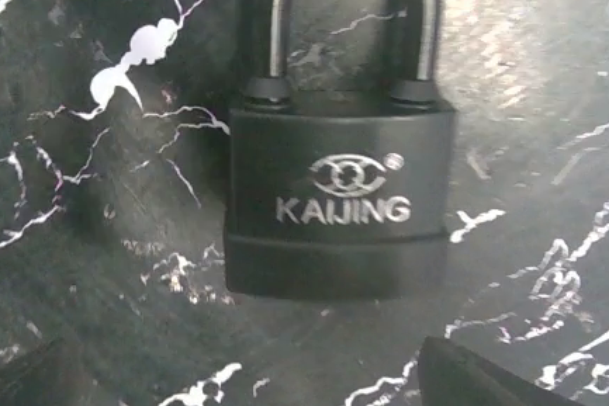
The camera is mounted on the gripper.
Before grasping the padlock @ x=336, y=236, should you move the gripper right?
Yep
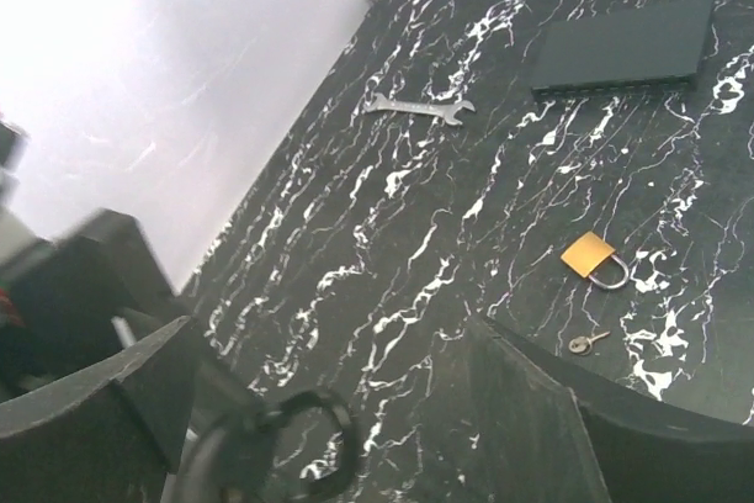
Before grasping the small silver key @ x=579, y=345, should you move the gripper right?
Yep
